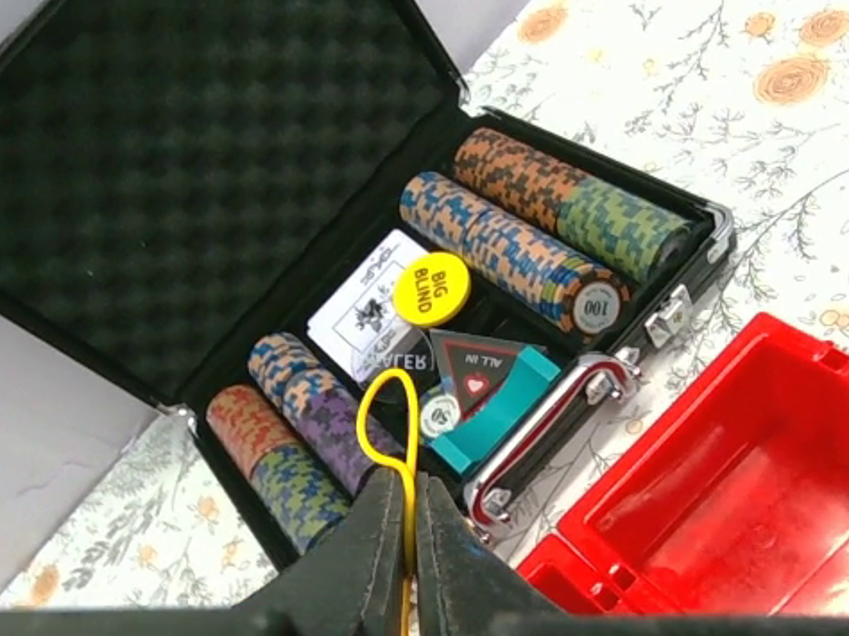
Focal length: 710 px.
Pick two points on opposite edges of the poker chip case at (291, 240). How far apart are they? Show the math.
Real size ~ 29.7 cm
Endpoints: (158, 405), (445, 52)
Size in the image = sqrt((445 - 158)**2 + (405 - 52)**2) = 455 px
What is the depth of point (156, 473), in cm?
52.5
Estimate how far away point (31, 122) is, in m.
0.357
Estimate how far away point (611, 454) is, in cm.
36.3
